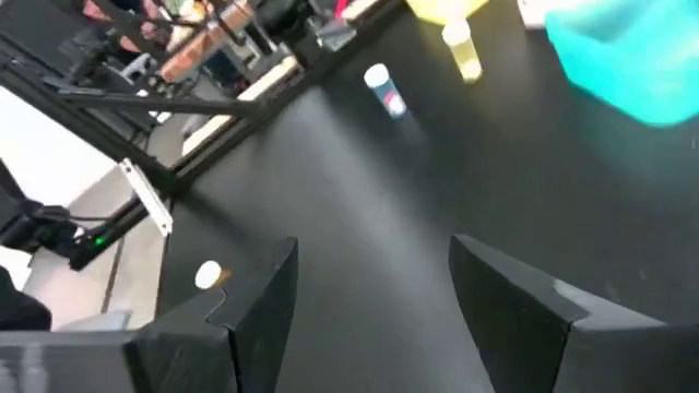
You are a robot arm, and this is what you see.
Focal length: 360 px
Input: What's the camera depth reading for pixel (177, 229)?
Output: 58.0 centimeters
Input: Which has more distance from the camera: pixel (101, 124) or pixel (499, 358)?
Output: pixel (101, 124)
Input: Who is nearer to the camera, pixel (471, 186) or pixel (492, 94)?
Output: pixel (471, 186)
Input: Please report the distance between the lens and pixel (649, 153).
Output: 24.9 centimeters
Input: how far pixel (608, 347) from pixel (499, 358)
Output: 3.3 centimeters
